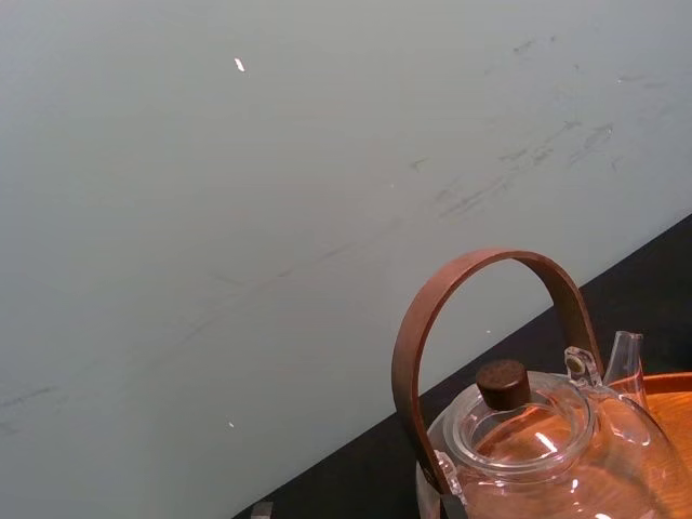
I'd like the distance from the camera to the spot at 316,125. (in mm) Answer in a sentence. The distance from the camera to the spot at 316,125 is 387 millimeters.
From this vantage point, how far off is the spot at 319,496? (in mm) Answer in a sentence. The estimated depth of the spot at 319,496 from the camera is 405 millimeters.
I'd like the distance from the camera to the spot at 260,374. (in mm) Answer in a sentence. The distance from the camera to the spot at 260,374 comes out to 420 millimeters.
